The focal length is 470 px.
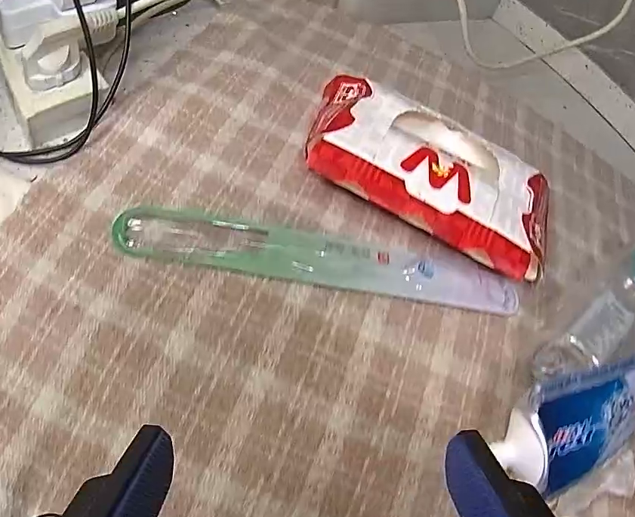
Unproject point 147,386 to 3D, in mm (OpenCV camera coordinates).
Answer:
(-69, 51, 176)

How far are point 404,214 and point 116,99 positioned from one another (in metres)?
0.18

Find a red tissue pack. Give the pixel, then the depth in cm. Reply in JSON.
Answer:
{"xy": [429, 174], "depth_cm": 24.8}

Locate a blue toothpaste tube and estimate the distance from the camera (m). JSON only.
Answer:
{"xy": [591, 420], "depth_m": 0.177}

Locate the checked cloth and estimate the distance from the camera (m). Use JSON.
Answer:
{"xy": [229, 367], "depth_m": 0.191}

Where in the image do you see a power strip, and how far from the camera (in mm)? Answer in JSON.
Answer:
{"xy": [55, 57], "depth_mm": 218}

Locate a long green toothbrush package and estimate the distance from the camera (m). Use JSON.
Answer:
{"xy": [304, 258], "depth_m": 0.231}

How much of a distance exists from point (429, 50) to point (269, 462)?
0.37 m

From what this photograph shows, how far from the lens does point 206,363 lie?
189 mm

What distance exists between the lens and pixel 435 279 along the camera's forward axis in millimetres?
246

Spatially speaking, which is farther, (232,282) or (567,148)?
(567,148)

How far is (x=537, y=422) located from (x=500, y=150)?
187 millimetres

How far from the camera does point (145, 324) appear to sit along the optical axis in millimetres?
191

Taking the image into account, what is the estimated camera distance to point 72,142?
0.769 ft

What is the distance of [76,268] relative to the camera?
0.641 ft

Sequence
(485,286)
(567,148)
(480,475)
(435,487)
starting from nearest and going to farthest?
(480,475), (435,487), (485,286), (567,148)

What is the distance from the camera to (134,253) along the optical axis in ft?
0.68

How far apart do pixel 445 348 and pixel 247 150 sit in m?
0.15

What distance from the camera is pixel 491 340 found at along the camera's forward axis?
0.778 feet

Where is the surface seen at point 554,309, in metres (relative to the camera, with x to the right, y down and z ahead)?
(0.149, 0.028, 0.265)

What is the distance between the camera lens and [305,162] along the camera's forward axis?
0.27 metres
